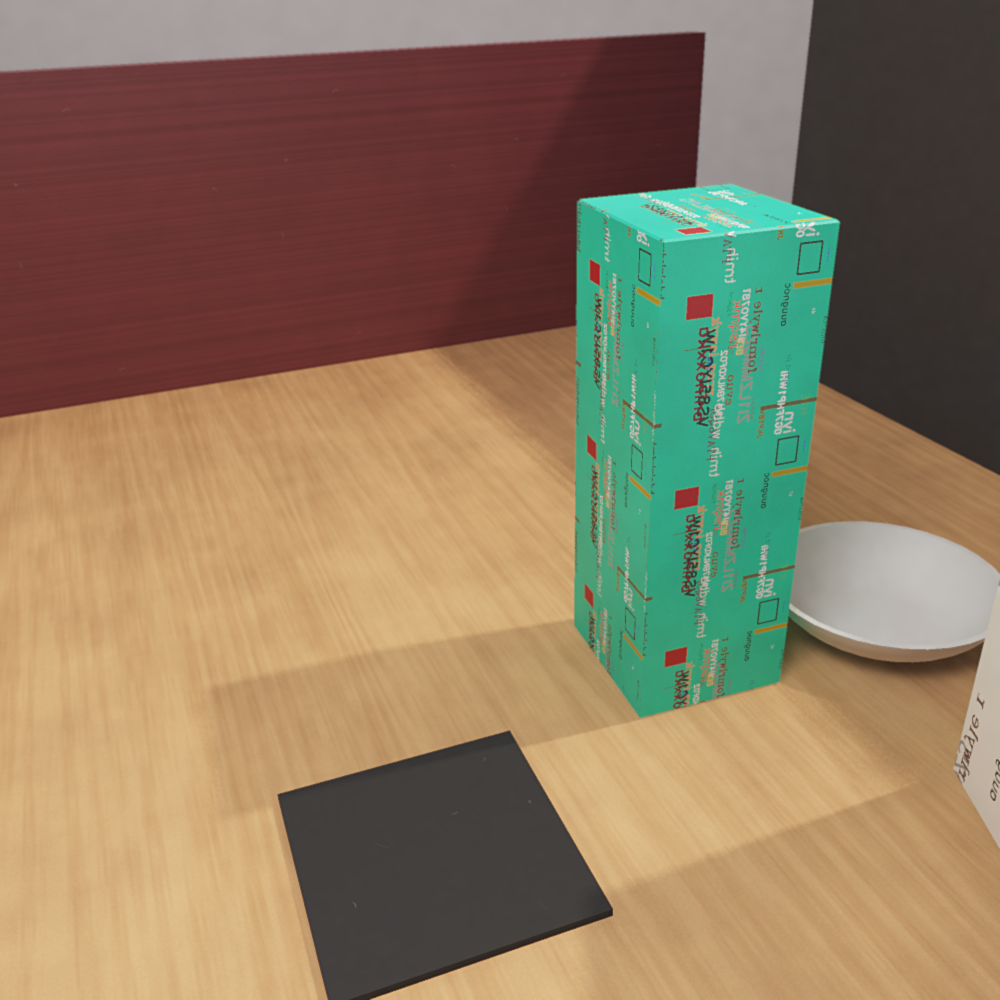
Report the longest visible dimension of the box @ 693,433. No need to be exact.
21 cm
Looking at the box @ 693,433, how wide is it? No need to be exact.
10 cm
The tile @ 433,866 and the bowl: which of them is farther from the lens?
The bowl
